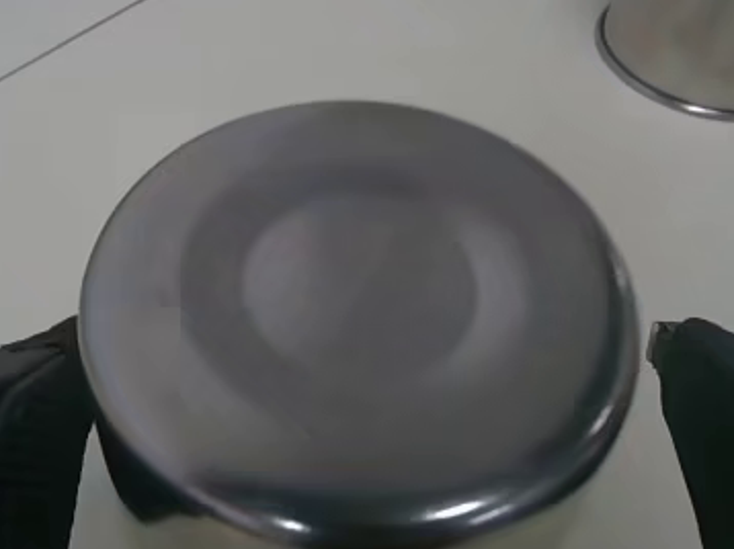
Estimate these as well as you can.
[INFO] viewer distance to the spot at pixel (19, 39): 0.214 meters
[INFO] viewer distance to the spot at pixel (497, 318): 0.067 meters
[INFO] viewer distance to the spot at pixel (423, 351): 0.065 meters
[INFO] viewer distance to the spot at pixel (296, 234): 0.071 meters
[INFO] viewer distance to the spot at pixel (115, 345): 0.062 meters
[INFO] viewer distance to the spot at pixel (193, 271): 0.067 meters
